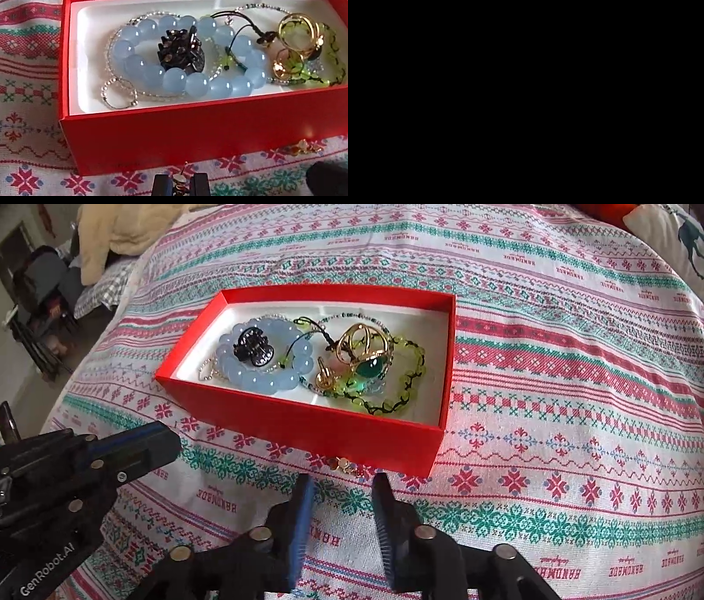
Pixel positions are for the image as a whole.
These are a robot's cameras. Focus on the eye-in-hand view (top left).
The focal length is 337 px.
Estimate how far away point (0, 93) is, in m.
0.17
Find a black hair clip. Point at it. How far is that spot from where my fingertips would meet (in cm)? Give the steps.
Where the fingertips would meet: at (184, 179), depth ≈ 13.1 cm
Black hair clip: at (180, 54), depth ≈ 16.8 cm
Ahead = object depth - fingertip depth = 16.8 - 13.1 = 3.7 cm
Right of the fingertips ≈ -0.2 cm
Down from the fingertips ≈ -5.3 cm
Distance = √(ahead² + right² + down²) = √(3.7² + (-0.2)² + (-5.3)²) = 6.5 cm
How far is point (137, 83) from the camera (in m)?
0.16
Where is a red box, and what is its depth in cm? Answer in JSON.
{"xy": [167, 136], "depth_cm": 15.3}
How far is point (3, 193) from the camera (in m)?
0.14
